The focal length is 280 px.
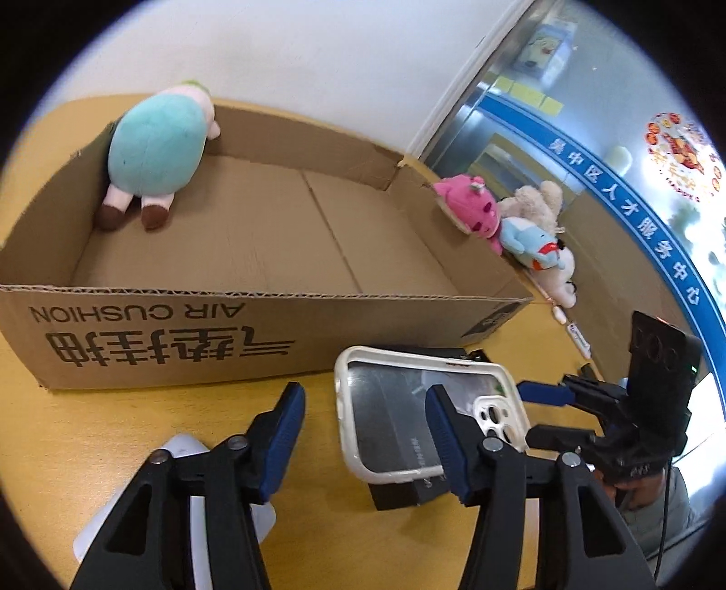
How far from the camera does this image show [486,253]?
328 millimetres

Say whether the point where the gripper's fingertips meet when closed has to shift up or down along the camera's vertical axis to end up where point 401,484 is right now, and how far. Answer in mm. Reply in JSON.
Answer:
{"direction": "down", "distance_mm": 54}

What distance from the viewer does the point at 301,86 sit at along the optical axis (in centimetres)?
62.2

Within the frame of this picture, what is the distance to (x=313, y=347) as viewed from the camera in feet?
0.49

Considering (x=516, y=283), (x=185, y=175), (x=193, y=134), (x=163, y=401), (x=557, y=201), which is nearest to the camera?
(x=163, y=401)

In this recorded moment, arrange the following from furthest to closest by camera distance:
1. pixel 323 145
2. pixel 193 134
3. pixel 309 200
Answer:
pixel 323 145, pixel 309 200, pixel 193 134

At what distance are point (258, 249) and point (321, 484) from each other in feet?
0.62

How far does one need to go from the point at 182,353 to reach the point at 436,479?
142 millimetres

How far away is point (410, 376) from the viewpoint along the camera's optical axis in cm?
16.7

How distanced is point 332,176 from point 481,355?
13.59 inches

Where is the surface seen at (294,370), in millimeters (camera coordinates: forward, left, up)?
(168, 44, -35)

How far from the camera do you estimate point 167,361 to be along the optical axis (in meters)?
0.11

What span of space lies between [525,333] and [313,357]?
39.5 cm

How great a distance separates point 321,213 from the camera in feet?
1.03

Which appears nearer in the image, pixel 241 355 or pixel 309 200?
pixel 241 355

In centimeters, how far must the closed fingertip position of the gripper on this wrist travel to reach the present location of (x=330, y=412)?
5.8

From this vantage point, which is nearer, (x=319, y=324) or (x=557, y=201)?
(x=319, y=324)

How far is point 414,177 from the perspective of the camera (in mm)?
423

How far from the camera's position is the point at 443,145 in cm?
95.1

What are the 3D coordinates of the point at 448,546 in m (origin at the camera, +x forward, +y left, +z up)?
(0.140, -0.059, -0.164)

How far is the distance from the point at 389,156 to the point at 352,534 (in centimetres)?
50.2

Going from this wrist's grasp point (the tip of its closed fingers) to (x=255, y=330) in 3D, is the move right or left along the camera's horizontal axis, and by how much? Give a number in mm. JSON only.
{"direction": "left", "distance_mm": 47}

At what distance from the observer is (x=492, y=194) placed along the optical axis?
2.785ft

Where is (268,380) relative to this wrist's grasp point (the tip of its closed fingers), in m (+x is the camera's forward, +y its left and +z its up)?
(0.037, 0.061, -0.007)

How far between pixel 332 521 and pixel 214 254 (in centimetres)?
20.8

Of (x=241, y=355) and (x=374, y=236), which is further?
(x=374, y=236)

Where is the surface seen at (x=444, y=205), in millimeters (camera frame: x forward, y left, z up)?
(364, -113, 155)
